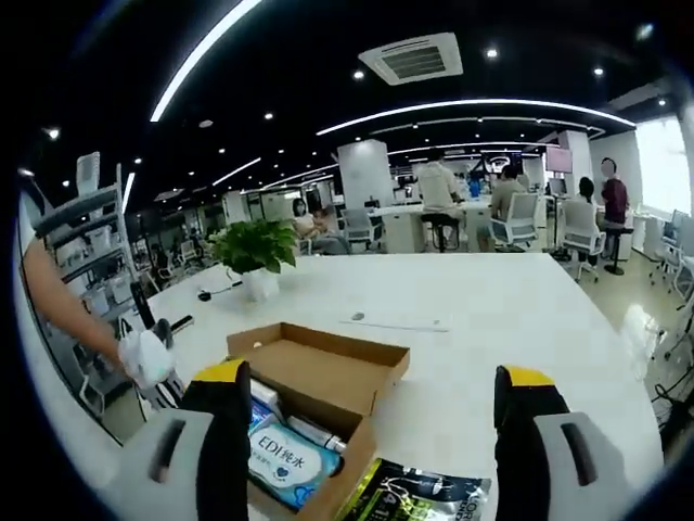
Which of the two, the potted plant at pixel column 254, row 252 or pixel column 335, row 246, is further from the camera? pixel column 335, row 246
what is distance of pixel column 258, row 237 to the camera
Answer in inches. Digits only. 29.8
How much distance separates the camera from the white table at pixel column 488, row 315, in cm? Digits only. 51.6
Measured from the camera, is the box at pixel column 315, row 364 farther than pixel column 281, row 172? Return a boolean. false
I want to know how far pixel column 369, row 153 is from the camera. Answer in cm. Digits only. 497.3
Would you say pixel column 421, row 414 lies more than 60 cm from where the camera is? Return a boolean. false
